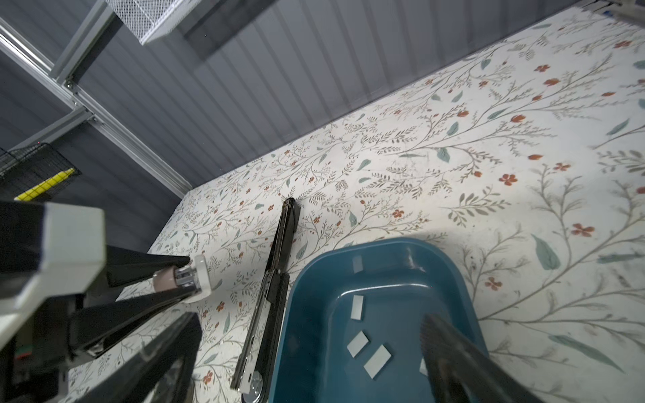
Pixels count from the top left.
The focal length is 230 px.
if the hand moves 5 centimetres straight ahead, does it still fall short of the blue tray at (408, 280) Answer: yes
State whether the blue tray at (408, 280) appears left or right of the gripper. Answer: right
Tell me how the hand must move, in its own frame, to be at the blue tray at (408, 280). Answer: 10.8 centimetres right, 9.8 centimetres down, 11.6 centimetres forward
